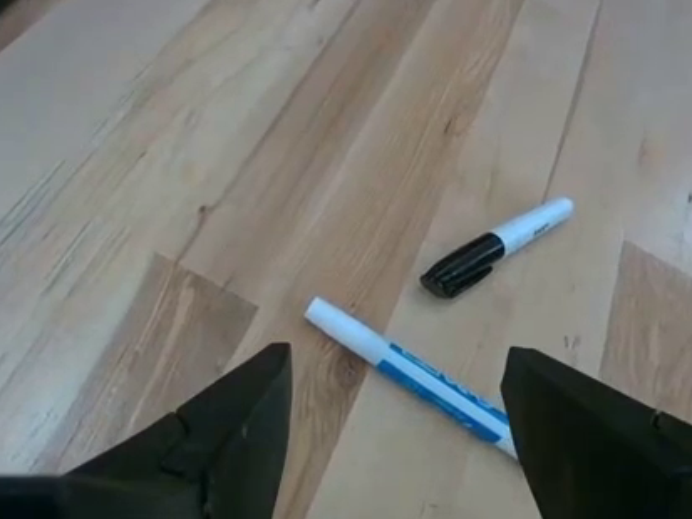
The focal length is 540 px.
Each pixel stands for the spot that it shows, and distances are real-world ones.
measured distance pixel x=687, y=384 to pixel x=679, y=359 - 1.1cm
distance from pixel x=622, y=472 to pixel x=379, y=96 - 20.8cm
less depth (pixel x=679, y=359 vs pixel x=463, y=385) - Pixel x=463, y=385
farther from camera (pixel x=567, y=205 vs pixel x=622, y=472) - Pixel x=567, y=205
pixel x=588, y=20 vs pixel x=687, y=384 farther - Pixel x=588, y=20
range to pixel x=379, y=96 - 24.8cm
pixel x=463, y=385 to pixel x=567, y=205 dist - 10.0cm
